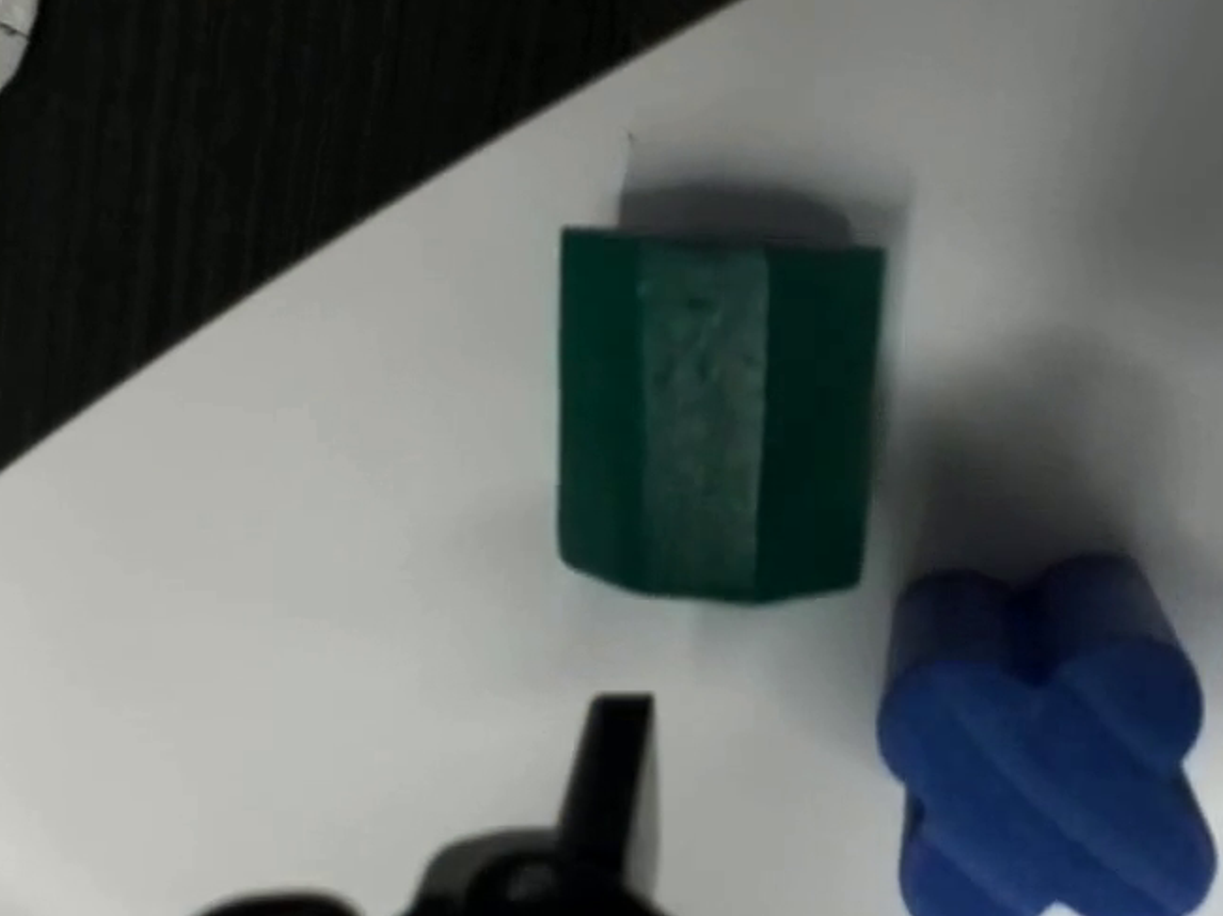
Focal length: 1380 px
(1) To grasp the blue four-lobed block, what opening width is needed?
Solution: 0.036 metres.
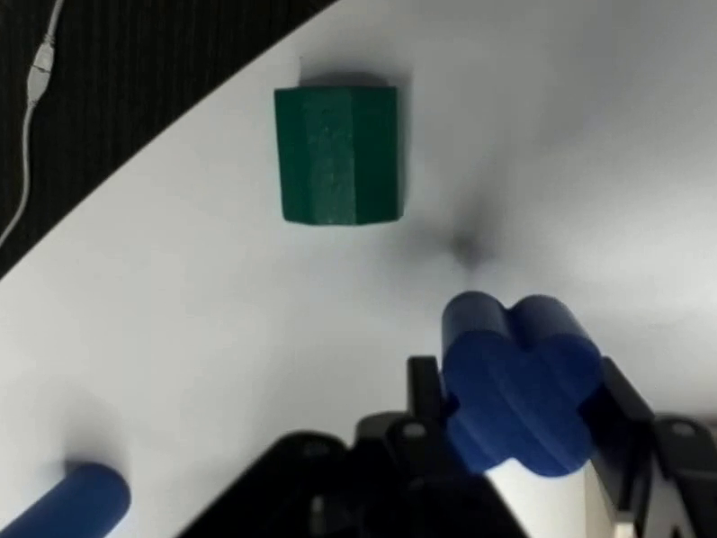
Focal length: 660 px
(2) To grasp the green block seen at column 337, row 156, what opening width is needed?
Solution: 0.036 metres.
